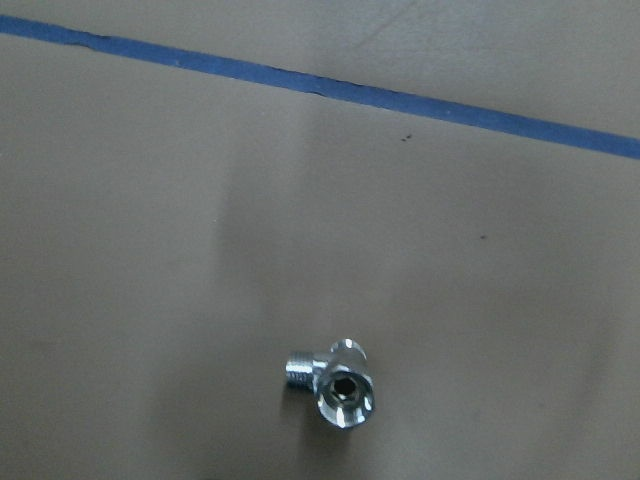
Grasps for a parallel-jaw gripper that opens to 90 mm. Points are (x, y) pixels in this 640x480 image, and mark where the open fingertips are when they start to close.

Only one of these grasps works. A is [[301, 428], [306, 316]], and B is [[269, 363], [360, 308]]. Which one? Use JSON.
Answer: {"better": "A", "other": "slips"}

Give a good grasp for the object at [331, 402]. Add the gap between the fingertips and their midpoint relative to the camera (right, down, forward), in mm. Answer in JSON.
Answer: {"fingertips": [[287, 404], [385, 361]], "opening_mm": 51, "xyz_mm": [7, 69, 221]}

